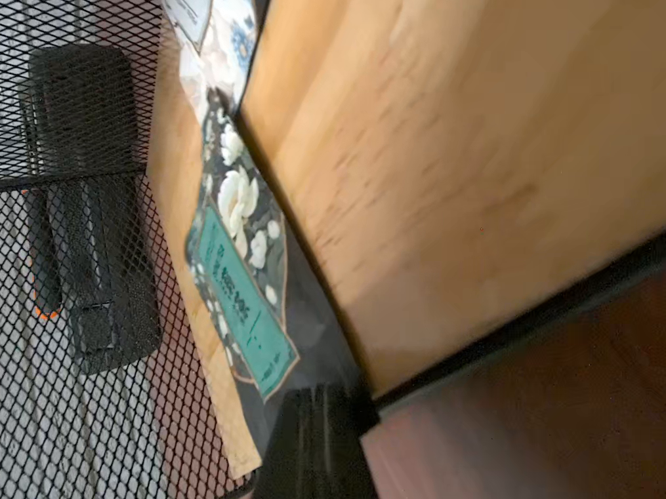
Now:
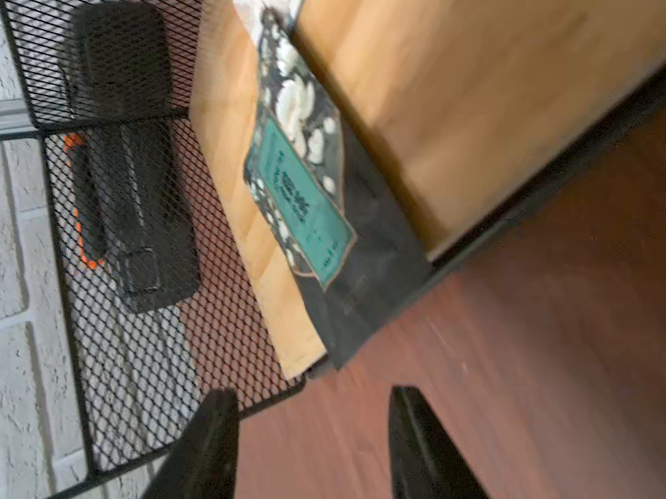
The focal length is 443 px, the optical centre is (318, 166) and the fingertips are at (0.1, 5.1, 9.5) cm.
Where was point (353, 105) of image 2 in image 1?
[294, 213]
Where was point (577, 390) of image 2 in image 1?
out of view
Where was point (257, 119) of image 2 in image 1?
[198, 204]
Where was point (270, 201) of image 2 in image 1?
[210, 290]
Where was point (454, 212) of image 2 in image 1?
[397, 359]
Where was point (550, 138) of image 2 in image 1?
[497, 312]
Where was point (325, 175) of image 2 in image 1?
[266, 283]
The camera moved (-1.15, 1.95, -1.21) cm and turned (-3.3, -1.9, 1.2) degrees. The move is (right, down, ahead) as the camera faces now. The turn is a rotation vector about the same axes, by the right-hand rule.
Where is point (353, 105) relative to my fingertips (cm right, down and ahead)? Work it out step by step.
Match in image 1: (294, 213)
Lens distortion: small, but non-square pixels can throw off triangulation
Estimated depth ≈ 12.1 cm
Right of the camera ≈ 1.0 cm
Down from the camera ≈ -1.5 cm
Offset = (right, down, depth) - fingertips = (1.0, -1.5, 12.1) - (0.1, 5.1, 9.5) = (0.9, -6.6, 2.6) cm
Between the fingers? no
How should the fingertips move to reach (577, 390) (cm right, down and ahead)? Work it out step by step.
Match in image 1: out of view, so can't triangulate
Estimated depth ≈ 9.1 cm
Right of the camera ≈ 5.4 cm
Down from the camera ≈ 4.3 cm
Offset = (right, down, depth) - fingertips = (5.4, 4.3, 9.1) - (0.1, 5.1, 9.5) = (5.3, -0.8, -0.4) cm
Between the fingers? no
